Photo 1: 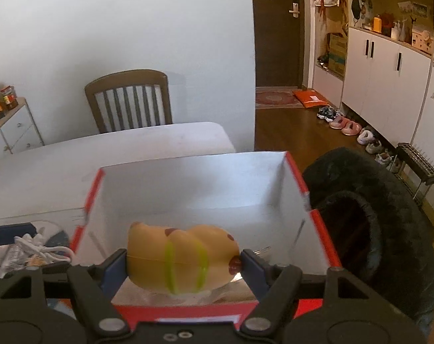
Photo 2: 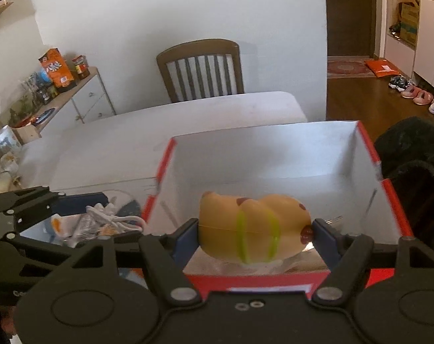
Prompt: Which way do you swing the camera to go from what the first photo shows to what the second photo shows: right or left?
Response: left

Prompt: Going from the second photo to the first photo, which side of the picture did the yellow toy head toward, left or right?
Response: left

